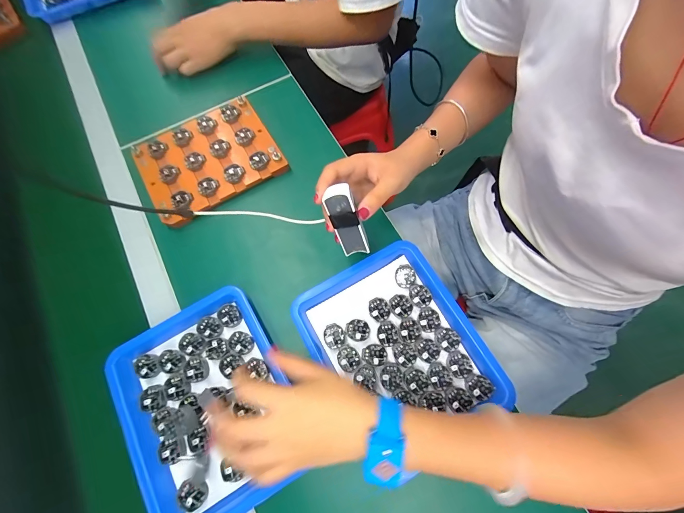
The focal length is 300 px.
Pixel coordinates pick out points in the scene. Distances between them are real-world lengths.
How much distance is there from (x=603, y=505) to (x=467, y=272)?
305mm

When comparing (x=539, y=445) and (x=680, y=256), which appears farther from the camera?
(x=539, y=445)

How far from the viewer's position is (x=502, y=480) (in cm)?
22.7

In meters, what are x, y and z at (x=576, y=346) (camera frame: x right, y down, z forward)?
(0.333, 0.128, 0.431)

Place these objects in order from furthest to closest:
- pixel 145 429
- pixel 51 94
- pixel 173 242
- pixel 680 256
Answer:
1. pixel 51 94
2. pixel 173 242
3. pixel 145 429
4. pixel 680 256

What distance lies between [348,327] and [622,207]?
269mm

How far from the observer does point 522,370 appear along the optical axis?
40.9 cm

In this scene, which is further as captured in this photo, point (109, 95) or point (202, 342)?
point (109, 95)

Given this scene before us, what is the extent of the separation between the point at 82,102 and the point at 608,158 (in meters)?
0.83

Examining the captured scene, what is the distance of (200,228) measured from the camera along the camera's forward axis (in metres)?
0.43

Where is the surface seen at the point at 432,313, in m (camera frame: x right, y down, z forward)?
(0.107, 0.068, 0.360)

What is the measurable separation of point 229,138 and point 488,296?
1.504 feet

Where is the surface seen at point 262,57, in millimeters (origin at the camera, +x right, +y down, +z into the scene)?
(-136, -342, 520)

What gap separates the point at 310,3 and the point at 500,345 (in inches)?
23.29

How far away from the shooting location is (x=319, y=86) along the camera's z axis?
0.69 metres

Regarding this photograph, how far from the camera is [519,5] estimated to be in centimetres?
23.8

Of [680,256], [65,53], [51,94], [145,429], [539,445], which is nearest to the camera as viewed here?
[680,256]

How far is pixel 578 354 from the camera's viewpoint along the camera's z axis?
1.415 ft

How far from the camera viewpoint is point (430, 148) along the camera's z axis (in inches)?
14.08

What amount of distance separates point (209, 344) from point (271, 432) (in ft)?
0.53

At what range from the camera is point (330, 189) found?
285 millimetres

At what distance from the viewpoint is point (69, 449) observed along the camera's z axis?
1175mm

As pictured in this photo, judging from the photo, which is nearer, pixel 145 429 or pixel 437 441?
pixel 437 441
